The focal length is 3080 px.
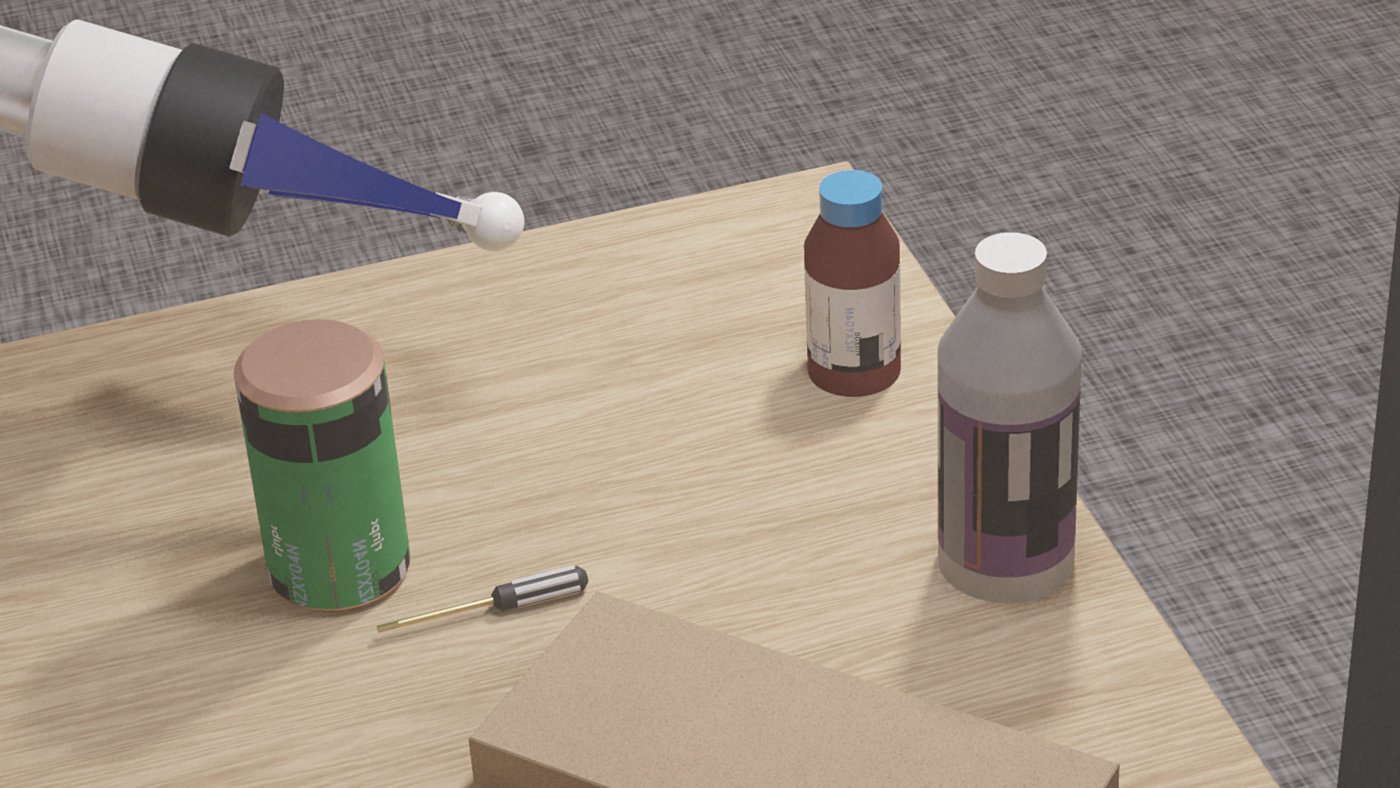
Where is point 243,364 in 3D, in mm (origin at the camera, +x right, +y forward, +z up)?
(-200, 1350, 13)

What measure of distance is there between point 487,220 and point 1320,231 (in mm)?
1463

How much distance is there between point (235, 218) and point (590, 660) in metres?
0.283

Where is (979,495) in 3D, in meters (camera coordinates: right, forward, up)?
(0.123, 1.352, -0.045)

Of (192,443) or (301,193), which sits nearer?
(301,193)

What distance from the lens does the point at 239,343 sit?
1574 mm

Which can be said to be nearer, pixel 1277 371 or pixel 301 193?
pixel 301 193

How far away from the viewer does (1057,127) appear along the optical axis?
2890mm

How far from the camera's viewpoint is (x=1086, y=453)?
8.176 ft

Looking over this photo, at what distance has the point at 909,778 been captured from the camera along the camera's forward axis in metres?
1.259

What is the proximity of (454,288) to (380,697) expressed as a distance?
1.032 ft

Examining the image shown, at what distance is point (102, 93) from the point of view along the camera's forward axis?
1411mm

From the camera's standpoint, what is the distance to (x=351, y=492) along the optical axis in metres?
1.360

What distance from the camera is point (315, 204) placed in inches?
111.95

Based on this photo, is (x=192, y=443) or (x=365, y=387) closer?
(x=365, y=387)

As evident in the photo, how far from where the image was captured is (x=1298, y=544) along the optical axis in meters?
2.388

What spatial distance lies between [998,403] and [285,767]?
0.343 m

